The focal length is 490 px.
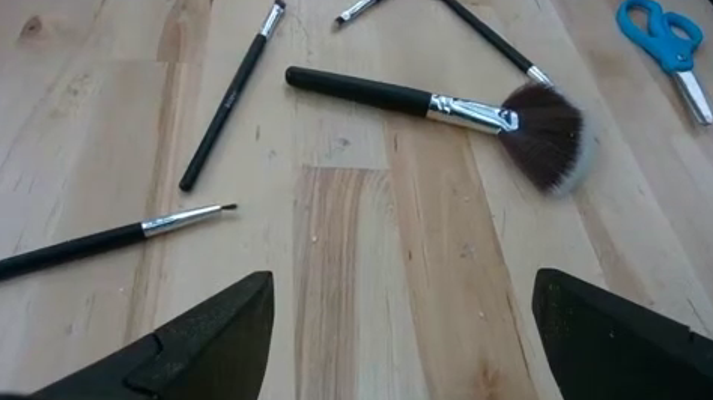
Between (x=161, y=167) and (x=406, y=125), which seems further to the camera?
(x=406, y=125)

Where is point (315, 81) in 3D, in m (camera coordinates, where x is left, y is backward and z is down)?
(0.020, -0.234, -0.056)

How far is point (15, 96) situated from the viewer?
210mm

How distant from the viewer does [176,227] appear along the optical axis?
7.28 inches

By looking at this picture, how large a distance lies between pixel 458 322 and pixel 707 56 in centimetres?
27.5

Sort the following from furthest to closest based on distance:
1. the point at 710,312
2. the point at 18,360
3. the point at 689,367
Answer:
the point at 710,312 → the point at 18,360 → the point at 689,367

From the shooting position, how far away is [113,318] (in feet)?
0.53

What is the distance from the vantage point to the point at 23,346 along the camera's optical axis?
151 millimetres

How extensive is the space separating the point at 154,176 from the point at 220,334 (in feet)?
0.46

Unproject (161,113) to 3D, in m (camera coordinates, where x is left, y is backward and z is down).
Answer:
(0.087, -0.217, -0.038)

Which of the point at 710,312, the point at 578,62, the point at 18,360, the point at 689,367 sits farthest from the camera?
the point at 578,62

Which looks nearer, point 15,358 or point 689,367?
point 689,367

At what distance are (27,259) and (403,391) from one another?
0.444 feet

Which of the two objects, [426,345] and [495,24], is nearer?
[426,345]

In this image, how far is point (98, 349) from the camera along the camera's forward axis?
0.507 ft

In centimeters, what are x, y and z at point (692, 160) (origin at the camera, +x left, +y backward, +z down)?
(-17.6, -25.1, -2.1)

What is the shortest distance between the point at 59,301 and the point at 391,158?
14.0 cm

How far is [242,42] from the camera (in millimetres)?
253

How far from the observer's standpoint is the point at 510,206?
0.704ft

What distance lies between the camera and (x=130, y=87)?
0.22 m

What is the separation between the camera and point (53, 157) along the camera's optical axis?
0.640 feet

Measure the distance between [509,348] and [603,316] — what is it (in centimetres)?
10.2

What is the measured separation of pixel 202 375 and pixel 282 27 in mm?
230
